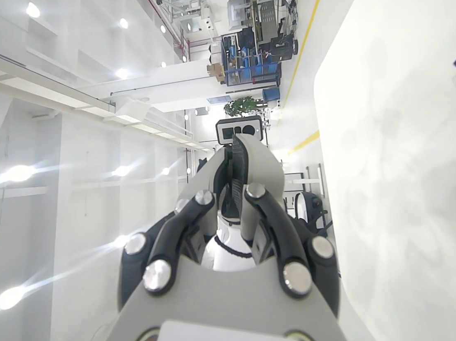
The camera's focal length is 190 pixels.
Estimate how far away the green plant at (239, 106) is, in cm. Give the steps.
Actual size ≈ 109.1 cm
Opposite edges: (226, 112), (256, 100)
Apparent size = √((256 − 226)² + (112 − 100)²) = 32 px
Distance = focal length × actual size / apparent size = 190 × 109.1 / 32 = 647.8 cm
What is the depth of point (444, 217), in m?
0.182
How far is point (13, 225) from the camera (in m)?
3.184
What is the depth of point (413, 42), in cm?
20.4
